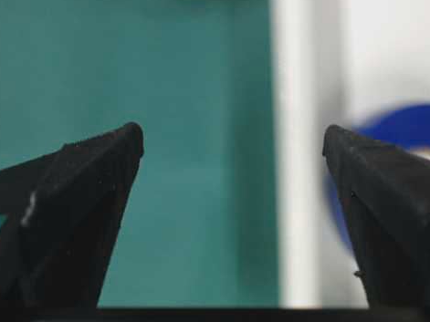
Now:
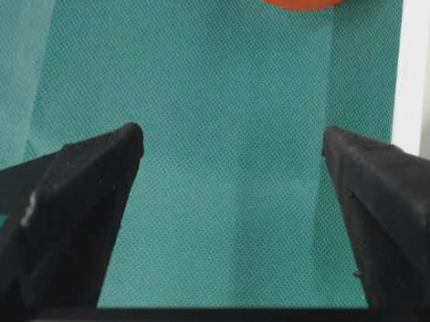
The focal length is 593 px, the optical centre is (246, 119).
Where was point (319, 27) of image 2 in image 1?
[205, 5]
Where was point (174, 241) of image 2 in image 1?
hidden
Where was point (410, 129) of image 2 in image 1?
[293, 106]
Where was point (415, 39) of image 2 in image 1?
[292, 9]
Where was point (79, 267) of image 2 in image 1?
on the gripper
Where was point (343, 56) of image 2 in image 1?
[233, 33]
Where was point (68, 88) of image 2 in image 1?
out of view
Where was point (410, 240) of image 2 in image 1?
on the gripper
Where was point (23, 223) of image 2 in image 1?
on the gripper
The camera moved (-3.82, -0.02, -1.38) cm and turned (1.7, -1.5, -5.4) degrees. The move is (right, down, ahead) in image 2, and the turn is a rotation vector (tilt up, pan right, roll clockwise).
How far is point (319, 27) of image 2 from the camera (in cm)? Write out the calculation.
Match in image 1: (205, 5)
Lens distortion: small
Corrected for the turn = (205, 5) rotated by (-1.7, 1.5, 5.4) degrees = (231, 21)
Parallax in x = 231 - 319 = -88 px
Pixels from centre = 231 - 246 = -15 px
Depth = (focal length · move right - pixels from centre · move ahead) / parallax = (593 · (-3.82) - (-15) · (-1.38)) / (-88) = (-2265.26 - 20.7) / (-88) = -2285.96 / (-88) = 26.0 cm
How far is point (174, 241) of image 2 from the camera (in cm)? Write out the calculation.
Match in image 1: hidden, so can't triangulate
Estimated depth ≈ 23.3 cm
